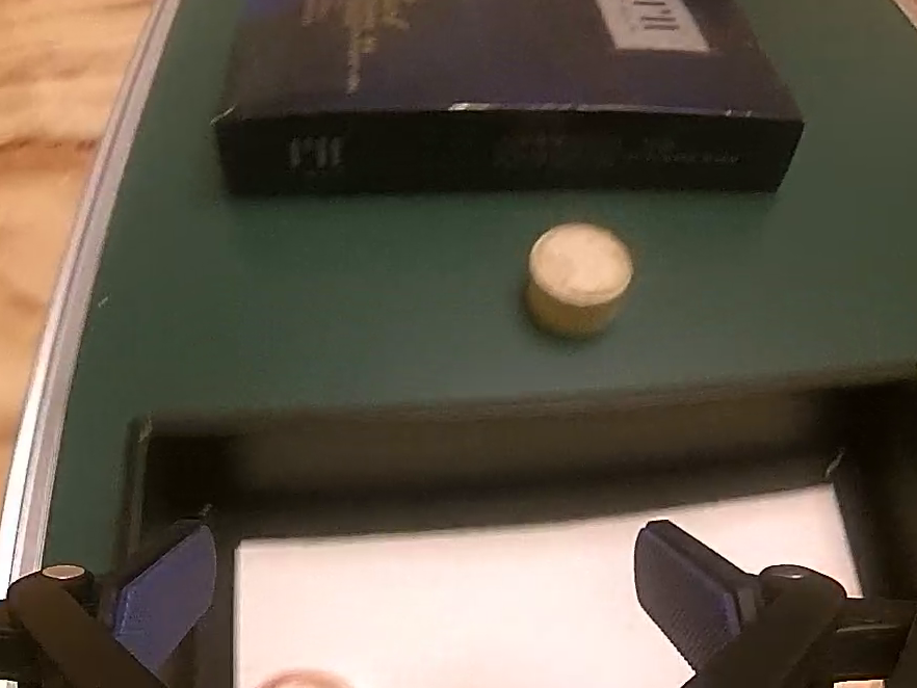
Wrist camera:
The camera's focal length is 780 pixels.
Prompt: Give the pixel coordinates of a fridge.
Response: Not found

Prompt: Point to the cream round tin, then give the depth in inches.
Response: (580, 280), 12.0 inches

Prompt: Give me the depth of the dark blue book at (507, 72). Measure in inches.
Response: 13.6 inches

